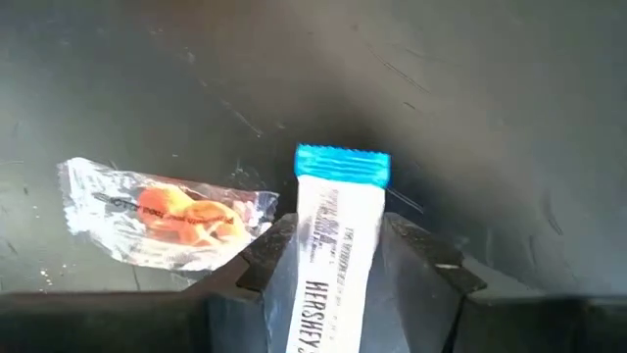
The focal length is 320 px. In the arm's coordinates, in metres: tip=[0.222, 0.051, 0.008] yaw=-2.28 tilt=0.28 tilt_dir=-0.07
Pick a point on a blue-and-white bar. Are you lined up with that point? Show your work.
Blue-and-white bar: pixel (343, 168)
Going straight down, the gripper lands at: (342, 227)
Offset right in the picture ≈ 0.001 m
Offset up in the picture ≈ 0.021 m
Picture right, in the arm's axes = (cos(yaw), sin(yaw)) = (cos(-2.28), sin(-2.28)) = (-0.651, -0.759)
Picture up, in the arm's axes = (-sin(yaw), cos(yaw)) = (0.759, -0.651)
Move = offset right * picture right + offset up * picture up = 0.001 * (-0.651, -0.759) + 0.021 * (0.759, -0.651) = (0.015, -0.014) m
Goal = tip + move = (0.222, 0.051) + (0.015, -0.014) = (0.237, 0.037) m
Distance to move = sqrt(0.015^2 + (-0.014)^2) = 0.021 m
Lined up (within 0.02 m)? 0.021 >= 0.02, so no
